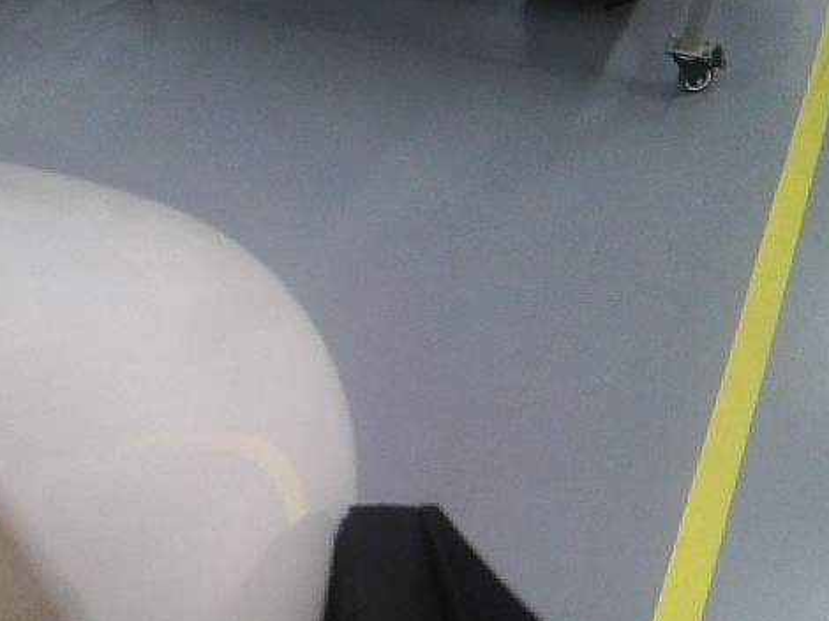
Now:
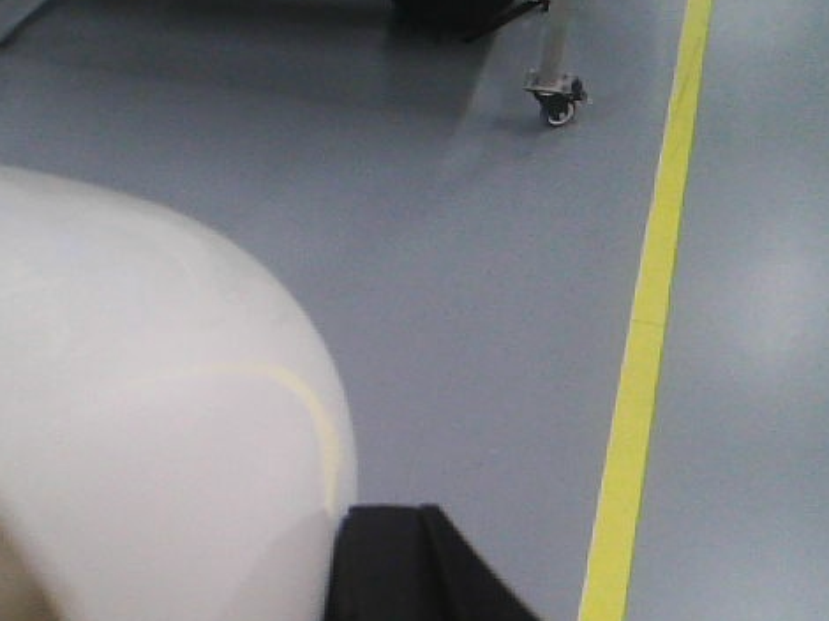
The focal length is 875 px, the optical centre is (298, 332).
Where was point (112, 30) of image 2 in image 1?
out of view
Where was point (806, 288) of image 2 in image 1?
out of view
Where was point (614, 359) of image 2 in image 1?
[727, 313]
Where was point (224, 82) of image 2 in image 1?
[365, 32]
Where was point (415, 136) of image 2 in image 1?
[547, 93]
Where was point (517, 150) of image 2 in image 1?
[649, 113]
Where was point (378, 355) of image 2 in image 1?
[493, 290]
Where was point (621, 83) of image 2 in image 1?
[762, 57]
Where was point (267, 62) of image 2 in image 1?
[407, 16]
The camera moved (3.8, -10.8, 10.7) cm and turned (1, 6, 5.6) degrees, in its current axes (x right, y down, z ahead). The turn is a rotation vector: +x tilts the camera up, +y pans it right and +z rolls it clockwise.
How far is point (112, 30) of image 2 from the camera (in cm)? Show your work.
In image 1: out of view, so can't triangulate
Estimated depth ≈ 218.7 cm
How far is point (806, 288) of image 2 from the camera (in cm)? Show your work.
In image 1: out of view, so can't triangulate
Estimated depth ≈ 147.0 cm
